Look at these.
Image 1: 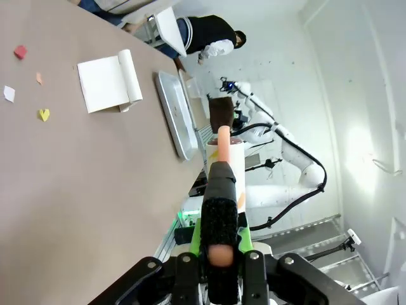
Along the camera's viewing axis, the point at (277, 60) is 3525 mm out.
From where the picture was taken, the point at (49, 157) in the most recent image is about 276 mm away.
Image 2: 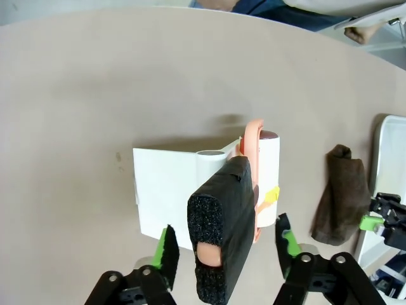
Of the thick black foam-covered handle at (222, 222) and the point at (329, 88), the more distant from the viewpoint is the point at (329, 88).
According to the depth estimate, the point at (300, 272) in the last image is 82 mm from the camera.
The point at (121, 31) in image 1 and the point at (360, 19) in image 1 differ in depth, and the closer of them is the point at (121, 31) in image 1.
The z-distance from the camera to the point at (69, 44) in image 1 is 354 mm.
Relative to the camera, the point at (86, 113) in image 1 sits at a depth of 384 mm.
